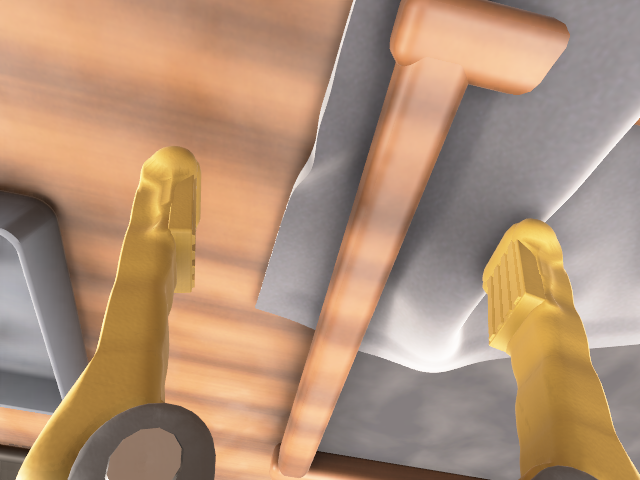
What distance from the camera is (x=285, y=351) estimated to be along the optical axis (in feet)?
0.767

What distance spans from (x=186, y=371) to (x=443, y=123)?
0.704ft

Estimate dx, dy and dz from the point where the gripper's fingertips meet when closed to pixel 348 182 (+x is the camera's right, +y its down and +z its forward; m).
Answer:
(0.001, -0.016, 0.028)

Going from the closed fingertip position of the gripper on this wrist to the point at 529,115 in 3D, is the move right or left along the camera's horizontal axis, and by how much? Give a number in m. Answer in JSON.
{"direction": "right", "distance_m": 0.053}

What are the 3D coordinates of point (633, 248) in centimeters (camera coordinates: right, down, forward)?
(12.9, 0.4, 16.1)

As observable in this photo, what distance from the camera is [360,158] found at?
0.156 metres

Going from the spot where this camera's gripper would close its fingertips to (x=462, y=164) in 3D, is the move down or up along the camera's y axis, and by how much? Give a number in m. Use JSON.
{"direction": "up", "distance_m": 0.020}

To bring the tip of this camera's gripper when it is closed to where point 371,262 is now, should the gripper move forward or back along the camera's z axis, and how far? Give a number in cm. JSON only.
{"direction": "forward", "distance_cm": 2.2}

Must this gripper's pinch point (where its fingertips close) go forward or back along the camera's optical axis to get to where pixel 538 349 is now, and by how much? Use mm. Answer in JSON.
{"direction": "back", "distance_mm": 41}

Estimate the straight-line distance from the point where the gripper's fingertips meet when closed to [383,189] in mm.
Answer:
16

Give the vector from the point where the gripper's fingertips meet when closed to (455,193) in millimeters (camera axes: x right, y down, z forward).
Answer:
(40, -10, 12)

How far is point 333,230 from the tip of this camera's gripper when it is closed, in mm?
43

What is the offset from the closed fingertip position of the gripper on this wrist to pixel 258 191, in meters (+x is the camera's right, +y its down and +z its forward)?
(-0.038, -0.014, 0.037)

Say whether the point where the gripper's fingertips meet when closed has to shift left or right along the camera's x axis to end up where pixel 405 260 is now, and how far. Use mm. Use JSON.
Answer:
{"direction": "right", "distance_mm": 25}

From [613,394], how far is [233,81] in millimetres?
259

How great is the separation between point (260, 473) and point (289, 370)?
0.465 feet

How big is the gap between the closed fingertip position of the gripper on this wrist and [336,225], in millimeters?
41

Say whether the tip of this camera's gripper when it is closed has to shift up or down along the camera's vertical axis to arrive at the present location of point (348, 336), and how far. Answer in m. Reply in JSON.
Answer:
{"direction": "down", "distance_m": 0.053}

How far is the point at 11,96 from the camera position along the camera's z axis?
15.4cm

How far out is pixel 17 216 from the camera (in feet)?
0.537
